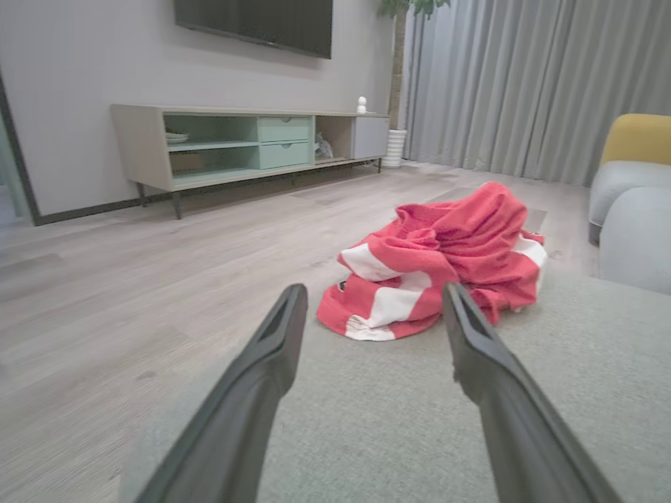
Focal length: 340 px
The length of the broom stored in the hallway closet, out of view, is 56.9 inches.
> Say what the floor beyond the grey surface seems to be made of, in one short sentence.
The floor seems to be made of light wood or wood-look planks.
> The point at 593,230 is how far from the camera? Use m.
1.58 m
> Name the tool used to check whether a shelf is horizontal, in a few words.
A spirit level
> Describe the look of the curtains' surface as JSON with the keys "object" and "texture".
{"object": "curtains", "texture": "vertical folds"}
> Under 1 m from the camera, the low cabinet located at 240,143? Yes or no?
No
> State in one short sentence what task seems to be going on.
The gripper seems to be about to pick up or fold a crumpled red and white garment.
> Tell me how far into the scene the jersey located at 436,263 sits, measured from the camera. Use m.
0.29 m
> Along the viewing direction, how far away is the point at 166,200? Use m.
2.07 m
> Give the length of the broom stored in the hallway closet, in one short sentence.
The broom is 56.9 inches long.
